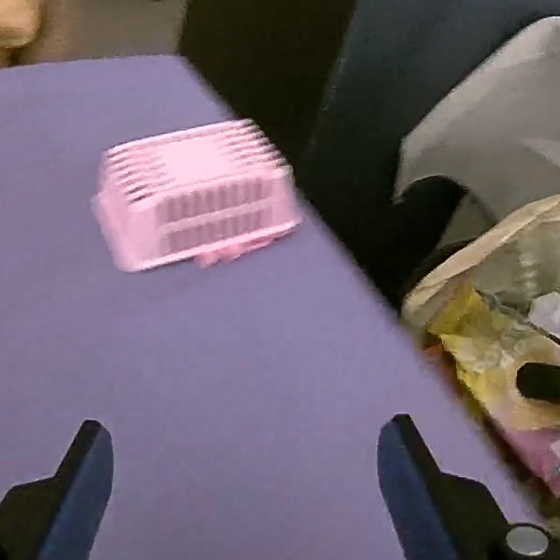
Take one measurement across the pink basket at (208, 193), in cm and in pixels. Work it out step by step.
Real size ≈ 6.1 cm
Edge pixels: (180, 132), (208, 264)
Size in pixels = √((208 − 180)² + (264 − 132)²) = 135 px
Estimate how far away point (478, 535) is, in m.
0.08
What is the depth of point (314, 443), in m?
0.20
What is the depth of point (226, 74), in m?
0.64
